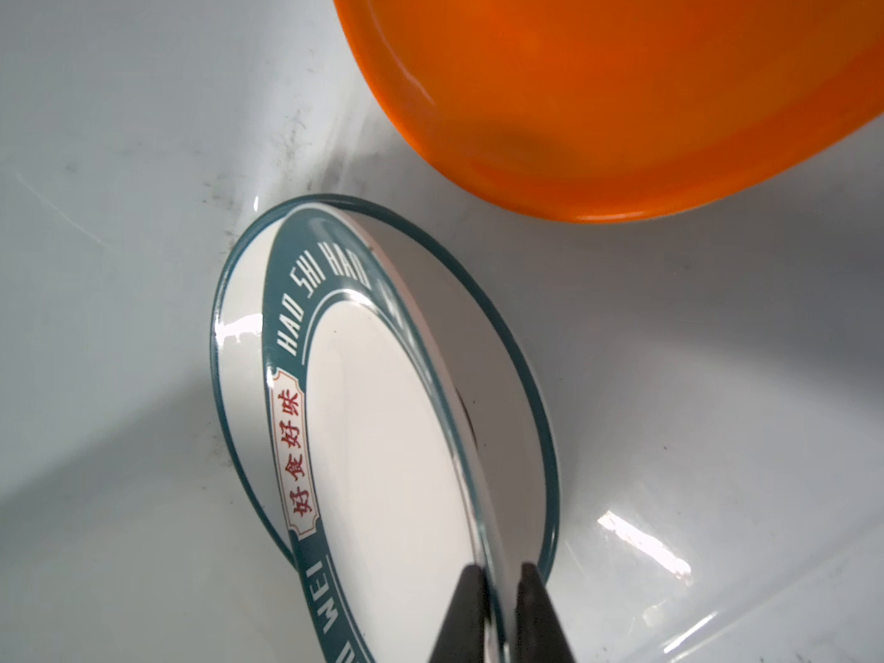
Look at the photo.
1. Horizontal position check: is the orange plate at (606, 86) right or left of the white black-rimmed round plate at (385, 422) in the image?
right
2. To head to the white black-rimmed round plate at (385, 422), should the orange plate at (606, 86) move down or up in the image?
down
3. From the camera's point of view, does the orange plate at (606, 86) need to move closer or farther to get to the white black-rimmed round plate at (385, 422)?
farther
